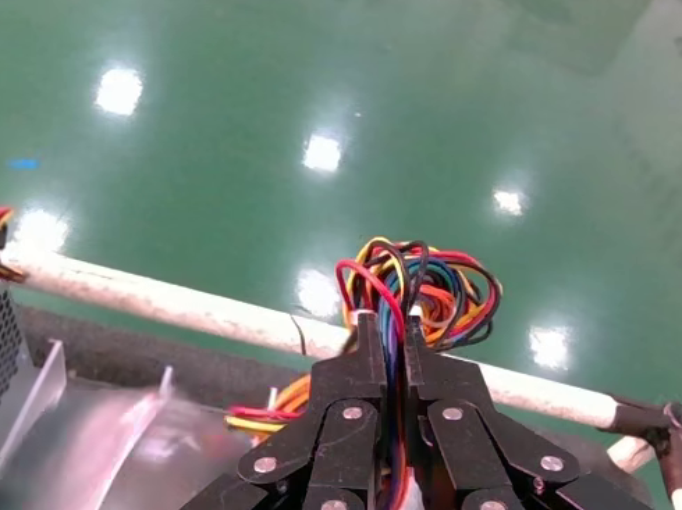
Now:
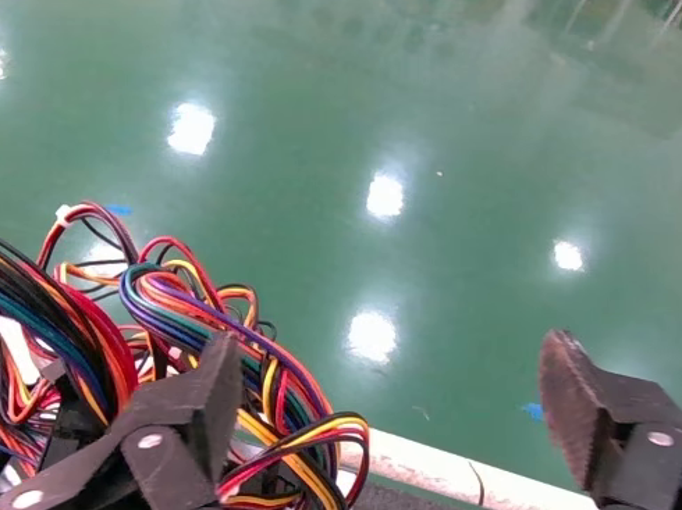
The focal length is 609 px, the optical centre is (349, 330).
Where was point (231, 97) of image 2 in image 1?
[145, 46]
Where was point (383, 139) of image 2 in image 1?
[312, 87]
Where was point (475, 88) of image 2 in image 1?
[404, 34]
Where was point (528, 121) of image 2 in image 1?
[458, 65]
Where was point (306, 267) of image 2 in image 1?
[236, 216]
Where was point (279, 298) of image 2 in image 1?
[208, 247]
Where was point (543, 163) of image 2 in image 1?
[473, 106]
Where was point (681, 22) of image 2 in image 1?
out of view
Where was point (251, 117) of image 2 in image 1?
[173, 70]
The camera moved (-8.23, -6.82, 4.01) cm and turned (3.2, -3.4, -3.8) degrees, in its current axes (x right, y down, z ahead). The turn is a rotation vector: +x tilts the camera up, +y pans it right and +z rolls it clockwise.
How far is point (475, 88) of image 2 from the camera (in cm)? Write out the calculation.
In image 1: (404, 34)
Lens distortion: small
Without the rotation = (404, 34) rotated by (-3.2, 3.4, 3.8) degrees = (457, 78)
Parallax in x = 457 - 475 = -18 px
Pixels from centre = 457 - 349 = 108 px
Depth = (focal length * move right - pixels from centre * move ahead) / parallax = (609 * (-8.23) - 108 * 4.01) / (-18) = (-5012.07 - 433.08) / (-18) = -5445.15 / (-18) = 302.5 cm
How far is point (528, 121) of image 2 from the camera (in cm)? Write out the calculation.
In image 1: (458, 65)
Lens distortion: small
Without the rotation = (458, 65) rotated by (-3.2, 3.4, 3.8) degrees = (509, 110)
Parallax in x = 509 - 528 = -19 px
Pixels from centre = 509 - 349 = 160 px
Depth = (focal length * move right - pixels from centre * move ahead) / parallax = (609 * (-8.23) - 160 * 4.01) / (-19) = (-5012.07 - 641.6) / (-19) = -5653.67 / (-19) = 297.6 cm
